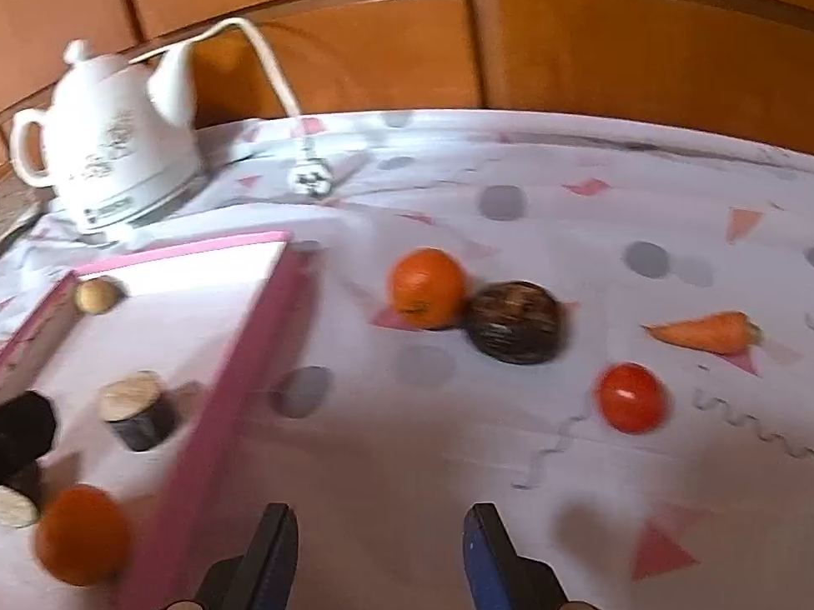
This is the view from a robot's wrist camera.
**Is the round red tomato located at (633, 401)'s pixel column index in the image higher than the round orange located at (424, 284)'s?**
Yes.

**Were the round orange located at (424, 284) and the carrot located at (721, 333) swapped, would the camera then see the carrot located at (721, 333) to the right or left of the round orange located at (424, 284)?**
Left.

**Hit the carrot located at (721, 333) sideways toward the nearest side edge of the frame. Which way is that, right or left?**
Right.

